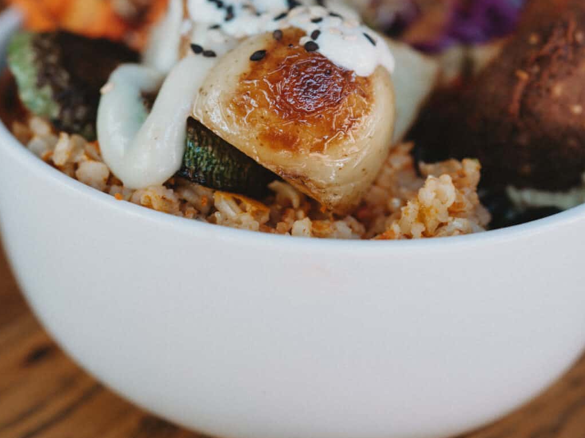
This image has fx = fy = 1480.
Distance (the green vegetable located at column 64, row 74, the creamy tahini sauce located at column 214, row 28): 3.3 cm
